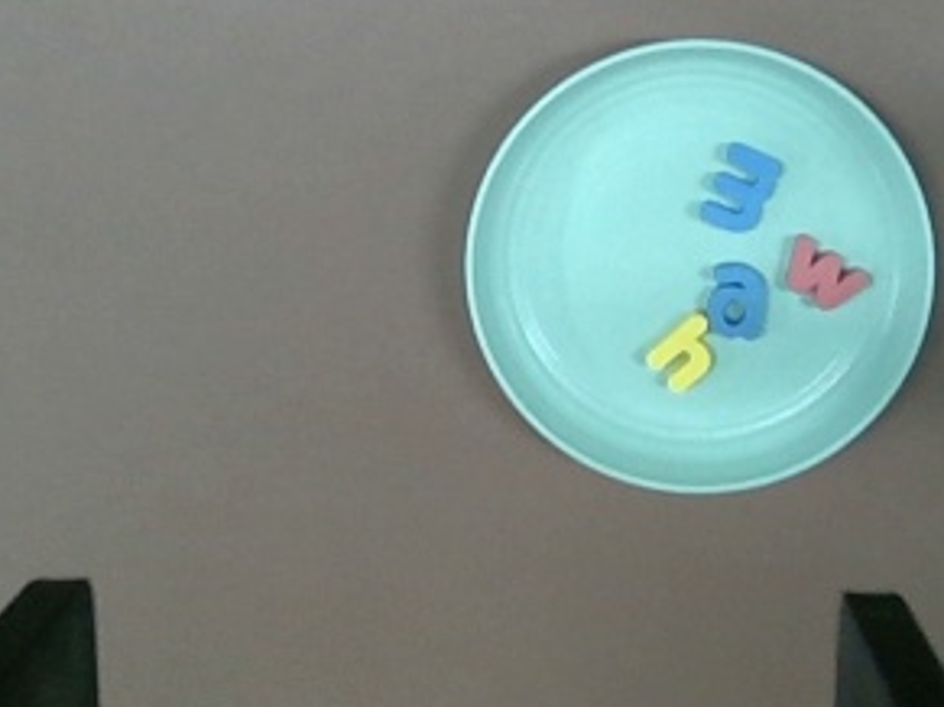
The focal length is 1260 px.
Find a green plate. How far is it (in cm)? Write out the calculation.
Pixel: (592, 248)
Opposite edges: (468, 265), (932, 265)
Size in pixels = 932 - 468 = 464 px
Actual size ~ 19.8 cm
Distance = focal length * actual size / size in pixels = 1260 * 19.8 / 464 = 53.8 cm
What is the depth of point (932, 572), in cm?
57.9
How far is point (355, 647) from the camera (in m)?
0.61
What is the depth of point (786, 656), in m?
0.59
